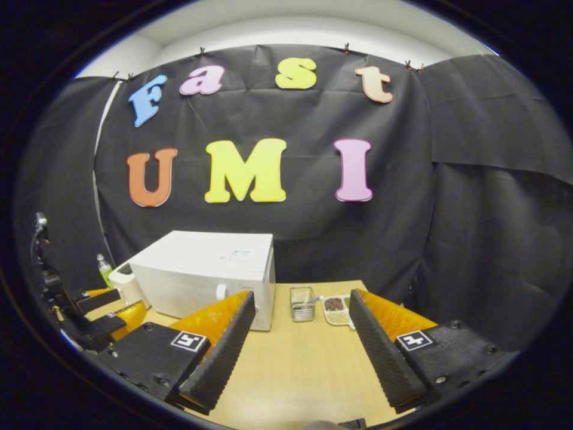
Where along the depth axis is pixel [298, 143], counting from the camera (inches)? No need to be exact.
Approximately 30 inches
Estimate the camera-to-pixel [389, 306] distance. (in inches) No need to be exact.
Approximately 4 inches
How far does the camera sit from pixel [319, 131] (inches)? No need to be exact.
Approximately 29 inches
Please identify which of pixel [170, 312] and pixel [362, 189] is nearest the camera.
Pixel [170, 312]
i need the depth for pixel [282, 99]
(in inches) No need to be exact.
Approximately 28 inches
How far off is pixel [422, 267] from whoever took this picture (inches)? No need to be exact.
Approximately 30 inches
